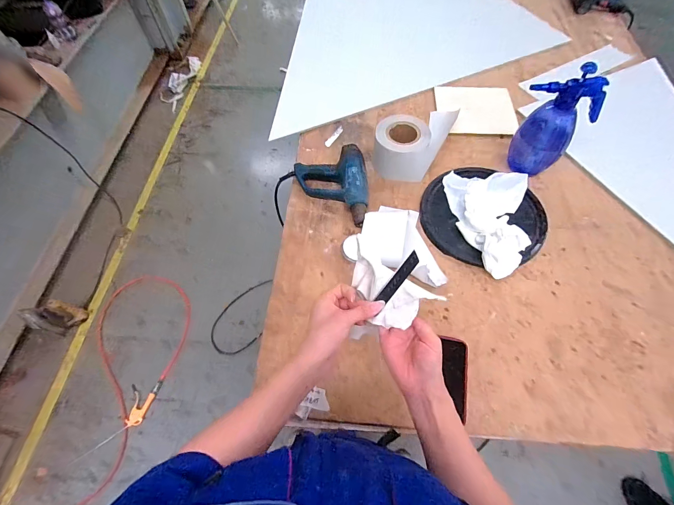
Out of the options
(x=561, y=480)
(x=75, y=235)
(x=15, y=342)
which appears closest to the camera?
(x=561, y=480)

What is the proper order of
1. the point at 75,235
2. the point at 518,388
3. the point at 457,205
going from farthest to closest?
the point at 75,235 > the point at 457,205 > the point at 518,388

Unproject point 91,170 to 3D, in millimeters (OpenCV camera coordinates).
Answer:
(-1429, -477, 1907)

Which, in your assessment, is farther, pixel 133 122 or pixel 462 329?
pixel 133 122

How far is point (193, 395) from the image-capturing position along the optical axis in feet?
4.58

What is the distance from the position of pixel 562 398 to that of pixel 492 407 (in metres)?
0.14

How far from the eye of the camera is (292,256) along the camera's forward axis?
0.81 metres

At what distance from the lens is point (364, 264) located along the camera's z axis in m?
0.51

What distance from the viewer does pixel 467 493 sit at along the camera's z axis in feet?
1.19

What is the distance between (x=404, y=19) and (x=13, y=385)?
224.8 cm

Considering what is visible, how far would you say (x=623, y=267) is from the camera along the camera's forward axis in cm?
79.0

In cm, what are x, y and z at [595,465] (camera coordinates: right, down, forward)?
(96.3, 79.6, 121.9)

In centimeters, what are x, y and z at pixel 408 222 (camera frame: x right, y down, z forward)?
(17.7, -7.5, 81.1)

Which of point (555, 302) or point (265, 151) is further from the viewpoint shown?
point (265, 151)

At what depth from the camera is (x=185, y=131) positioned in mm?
2210

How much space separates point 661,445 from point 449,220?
1.976 feet

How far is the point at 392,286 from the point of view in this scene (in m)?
0.44

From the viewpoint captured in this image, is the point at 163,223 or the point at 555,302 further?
the point at 163,223

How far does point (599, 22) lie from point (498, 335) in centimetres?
140.4

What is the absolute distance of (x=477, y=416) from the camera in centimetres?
63.1

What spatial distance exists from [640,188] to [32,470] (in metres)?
2.38

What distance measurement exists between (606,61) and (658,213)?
1.818ft

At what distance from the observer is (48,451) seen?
49.50 inches
